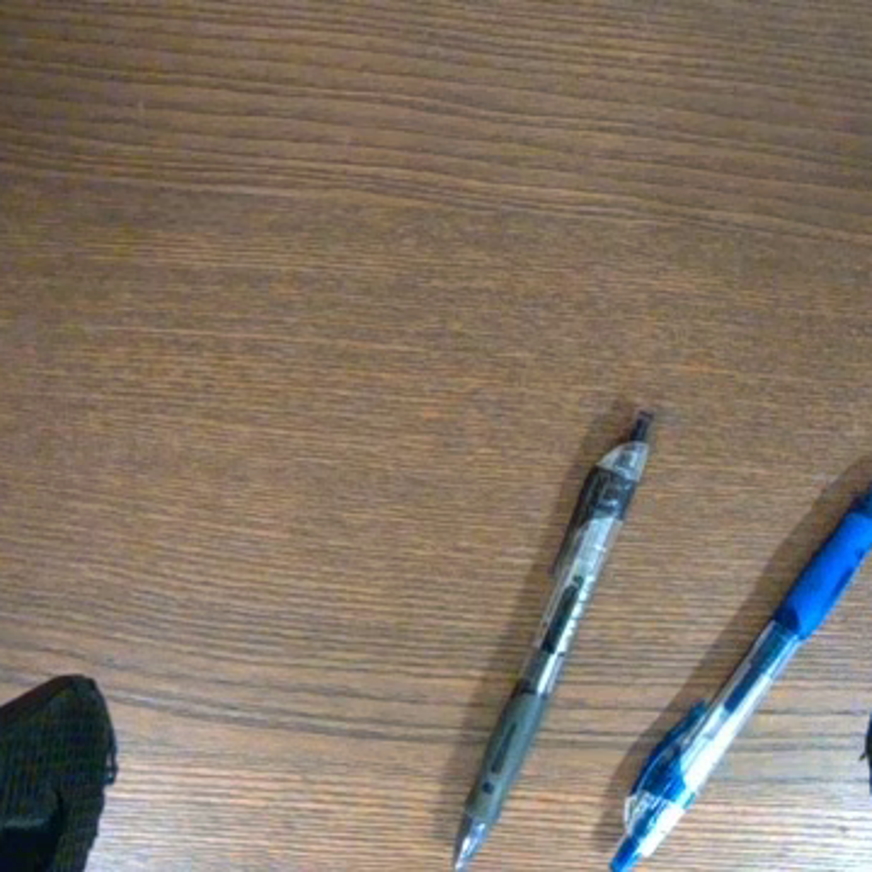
Suppose a robot must pull the grey pen seen at (606, 495), not push it, so it lines up with the image centre. Which side of the grey pen seen at (606, 495) should the gripper hold, right or left?
left

As a diptych made by cutting this image in two, which panel omits the grey pen seen at (606, 495), right or left?
left

